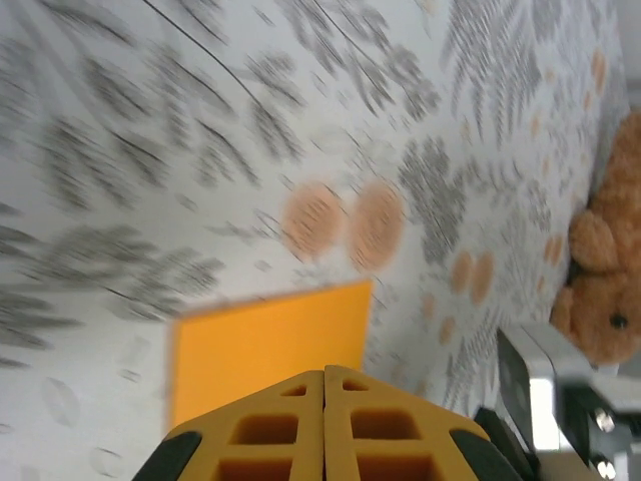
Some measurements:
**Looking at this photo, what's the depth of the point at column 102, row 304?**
Roughly 10.0 cm

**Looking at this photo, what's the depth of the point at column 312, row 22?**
Roughly 13.2 cm

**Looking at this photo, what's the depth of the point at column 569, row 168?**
Roughly 41.8 cm

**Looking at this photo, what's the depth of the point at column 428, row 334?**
Roughly 24.0 cm

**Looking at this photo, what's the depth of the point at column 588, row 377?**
Roughly 14.3 cm

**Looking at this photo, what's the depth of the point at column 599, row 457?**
Roughly 14.0 cm

